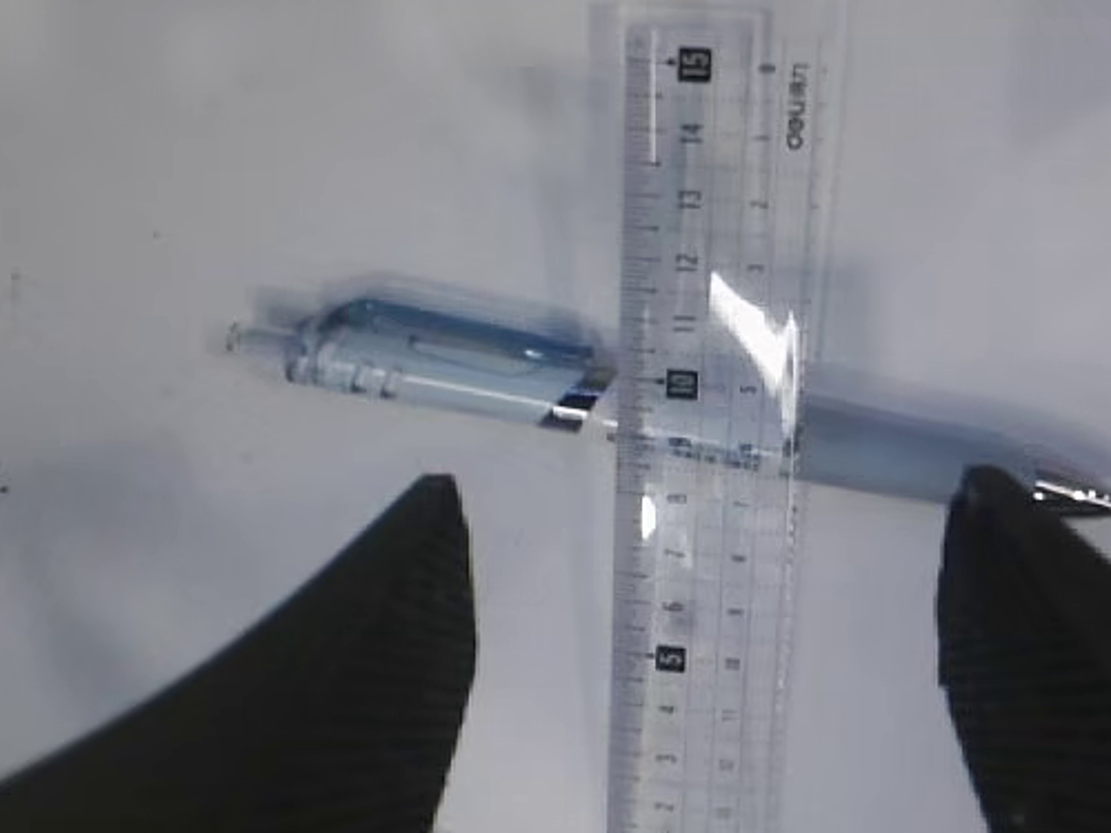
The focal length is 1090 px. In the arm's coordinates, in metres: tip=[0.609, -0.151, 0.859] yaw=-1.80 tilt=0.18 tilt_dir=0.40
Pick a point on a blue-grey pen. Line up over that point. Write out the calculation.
Blue-grey pen: at (372, 347)
Going straight down, the gripper lands at: (729, 332)
Error right in the image ≈ -0.059 m
Error up in the image ≈ -0.004 m
Image right, in the arm's axes = (cos(yaw), sin(yaw)) = (cos(-1.80), sin(-1.80)) = (-0.227, -0.974)
Image up, in the arm's axes = (-sin(yaw), cos(yaw)) = (0.974, -0.227)
Move = error right × image right + error up × image up = -0.059 × (-0.227, -0.974) + (-0.004) × (0.974, -0.227) = (0.009, 0.058) m
New position = tip + move = (0.609, -0.151) + (0.009, 0.058) = (0.618, -0.093) m
Length of the move = √(0.009² + 0.058²) = 0.059 m
Lined up before moving (within 0.02 m)? 0.059 ≥ 0.02, so no
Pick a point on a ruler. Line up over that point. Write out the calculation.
Ruler: at (721, 98)
Going straight down, the gripper lands at: (729, 332)
Error right in the image ≈ -0.001 m
Error up in the image ≈ 0.038 m
Image right, in the arm's axes = (cos(yaw), sin(yaw)) = (cos(-1.80), sin(-1.80)) = (-0.227, -0.974)
Image up, in the arm's axes = (-sin(yaw), cos(yaw)) = (0.974, -0.227)
Move = error right × image right + error up × image up = -0.001 × (-0.227, -0.974) + 0.038 × (0.974, -0.227) = (0.037, -0.008) m
New position = tip + move = (0.609, -0.151) + (0.037, -0.008) = (0.646, -0.159) m
Length of the move = √(0.037² + (-0.008)²) = 0.038 m
Lined up before moving (within 0.02 m)? 0.038 ≥ 0.02, so no
